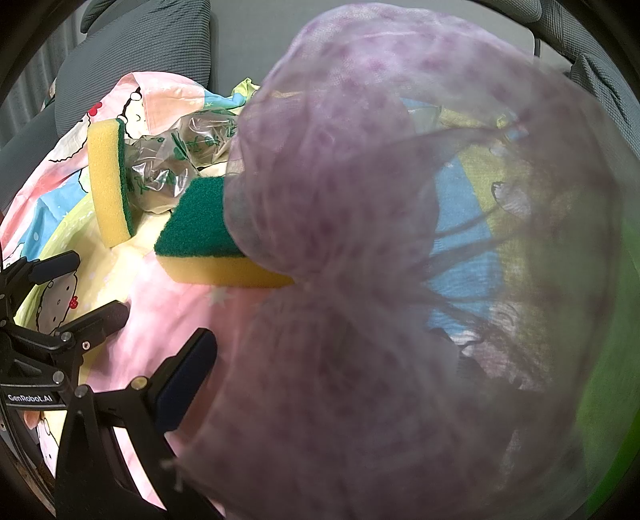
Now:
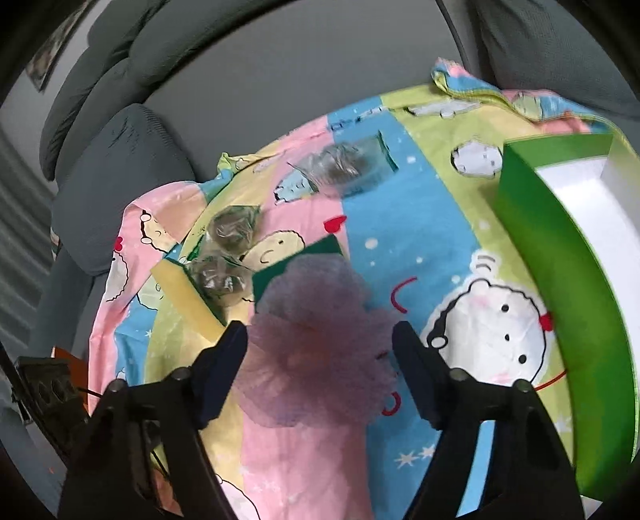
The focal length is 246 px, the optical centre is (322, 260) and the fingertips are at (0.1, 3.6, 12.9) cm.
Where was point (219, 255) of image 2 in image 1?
[173, 139]
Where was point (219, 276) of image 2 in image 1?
[156, 161]
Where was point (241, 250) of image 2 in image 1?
[204, 160]
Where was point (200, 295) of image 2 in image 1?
[121, 174]
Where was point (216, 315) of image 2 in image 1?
[127, 216]
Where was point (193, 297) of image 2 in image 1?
[111, 172]
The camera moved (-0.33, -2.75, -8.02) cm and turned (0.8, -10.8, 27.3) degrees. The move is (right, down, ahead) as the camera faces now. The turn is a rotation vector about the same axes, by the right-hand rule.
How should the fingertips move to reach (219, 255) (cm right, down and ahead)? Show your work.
Same point in image 1: (173, 139)
Lens distortion: too large to triangulate
Depth by eye ≈ 23.5 cm
Right of the camera ≈ -10.4 cm
Down from the camera ≈ -0.6 cm
From the fingertips = (right, down, depth) - fingertips = (-10.4, -0.6, 23.5) - (0.1, 3.6, 12.9) = (-10.5, -4.2, 10.6) cm
Would the fingertips close on that exact spot? no
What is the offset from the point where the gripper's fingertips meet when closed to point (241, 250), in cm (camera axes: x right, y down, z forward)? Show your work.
Same point in image 1: (204, 160)
Lens distortion: too large to triangulate
Depth by eye ≈ 30.8 cm
Right of the camera ≈ -10.4 cm
Down from the camera ≈ -1.4 cm
From the fingertips = (right, down, depth) - fingertips = (-10.4, -1.4, 30.8) - (0.1, 3.6, 12.9) = (-10.5, -5.0, 17.9) cm
Would the fingertips close on that exact spot? no
